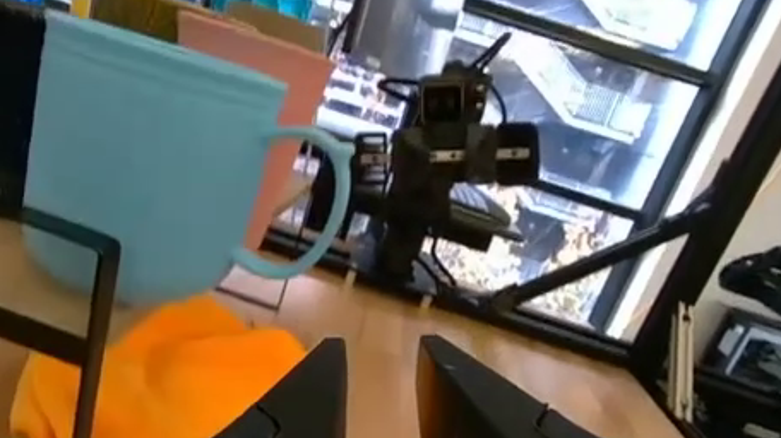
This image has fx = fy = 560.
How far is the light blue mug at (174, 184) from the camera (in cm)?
19.5
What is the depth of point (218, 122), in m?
0.183
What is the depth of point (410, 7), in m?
1.138
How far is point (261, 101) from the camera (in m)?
0.191
